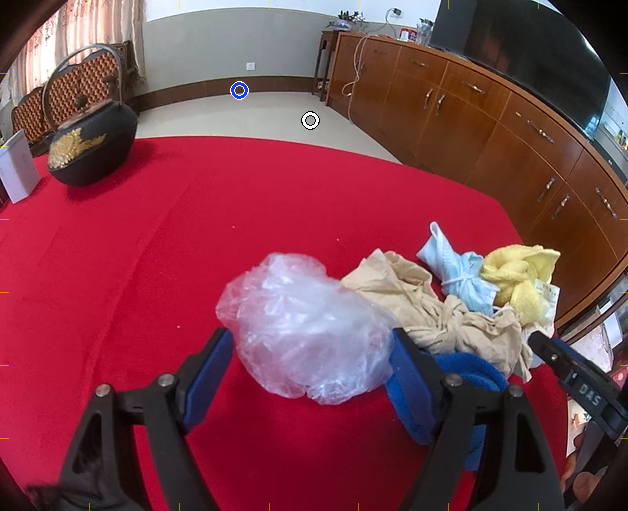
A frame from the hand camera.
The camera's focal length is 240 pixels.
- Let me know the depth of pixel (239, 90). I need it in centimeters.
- About 182.0 cm from the camera.
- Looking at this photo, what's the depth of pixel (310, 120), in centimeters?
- It's about 152.0 cm away.
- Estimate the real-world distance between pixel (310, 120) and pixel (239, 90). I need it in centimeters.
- Looks like 99.8 cm.
